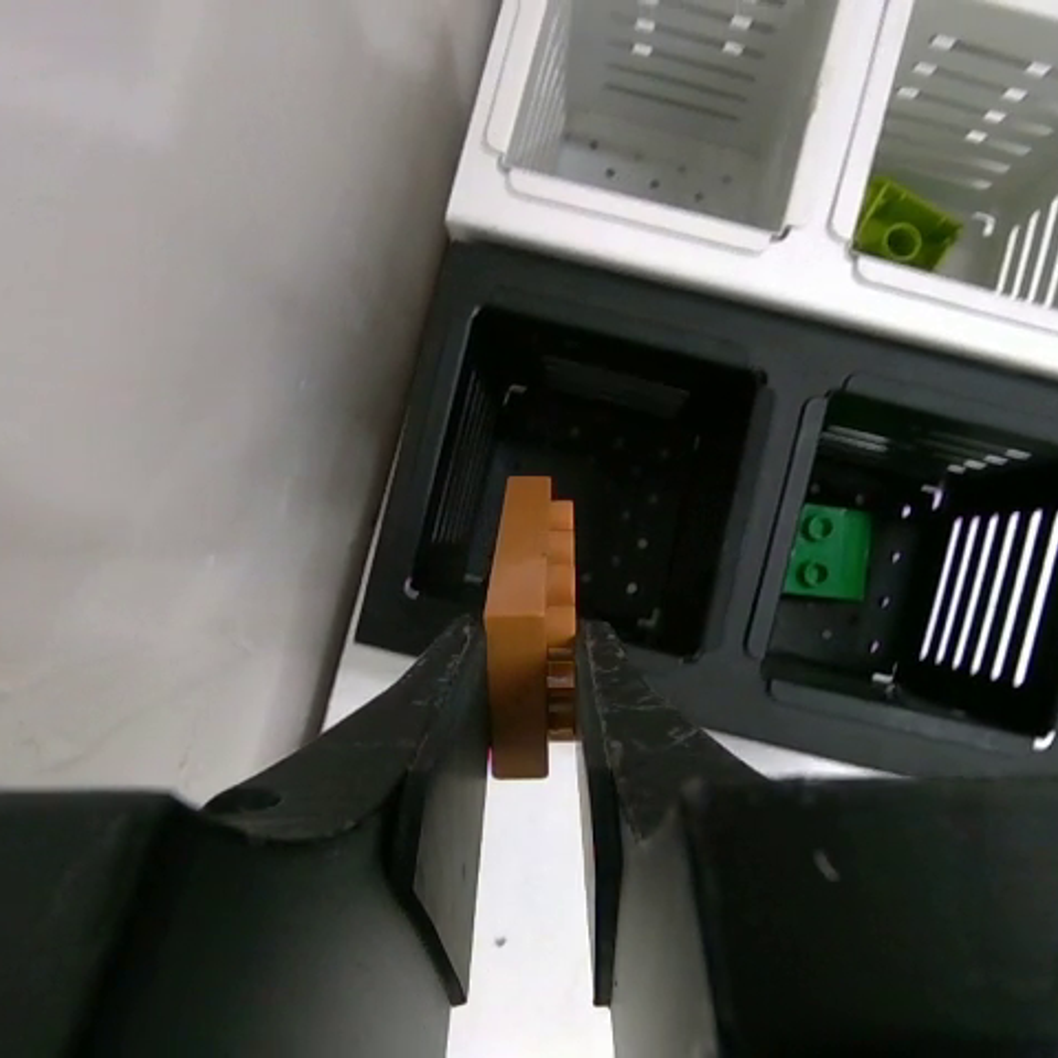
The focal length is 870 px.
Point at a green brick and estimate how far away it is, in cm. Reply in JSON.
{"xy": [829, 556], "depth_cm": 30.3}
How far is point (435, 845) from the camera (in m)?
0.080
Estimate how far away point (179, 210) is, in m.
0.163
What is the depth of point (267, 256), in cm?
20.8
